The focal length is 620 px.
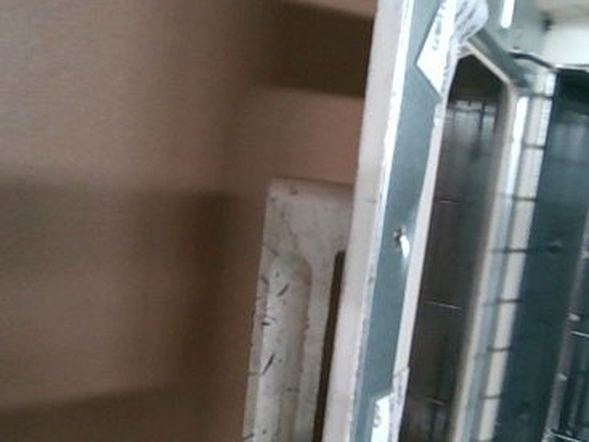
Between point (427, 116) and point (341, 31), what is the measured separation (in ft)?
0.408

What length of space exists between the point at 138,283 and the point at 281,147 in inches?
2.98

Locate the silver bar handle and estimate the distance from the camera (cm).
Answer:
(283, 307), 15.4 cm

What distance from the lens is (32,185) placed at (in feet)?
0.641

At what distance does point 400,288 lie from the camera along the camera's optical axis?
14.3 centimetres

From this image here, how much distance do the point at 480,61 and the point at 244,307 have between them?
0.127 metres

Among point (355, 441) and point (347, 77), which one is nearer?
point (355, 441)

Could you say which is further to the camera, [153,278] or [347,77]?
[347,77]

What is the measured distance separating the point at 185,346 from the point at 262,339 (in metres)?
0.086

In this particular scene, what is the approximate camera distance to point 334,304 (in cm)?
14.9

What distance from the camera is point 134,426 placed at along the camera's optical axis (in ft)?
0.738

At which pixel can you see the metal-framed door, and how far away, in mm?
[410, 253], 144 mm

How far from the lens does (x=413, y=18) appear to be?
0.425 feet

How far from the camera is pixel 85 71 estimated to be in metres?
0.201

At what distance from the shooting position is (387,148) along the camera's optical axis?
127 millimetres

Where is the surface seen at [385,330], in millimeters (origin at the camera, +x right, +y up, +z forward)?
(21, -25, 138)

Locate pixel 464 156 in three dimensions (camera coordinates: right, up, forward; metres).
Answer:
(0.073, 0.027, 0.265)

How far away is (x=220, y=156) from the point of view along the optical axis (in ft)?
0.757

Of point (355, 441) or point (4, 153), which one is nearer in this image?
point (355, 441)
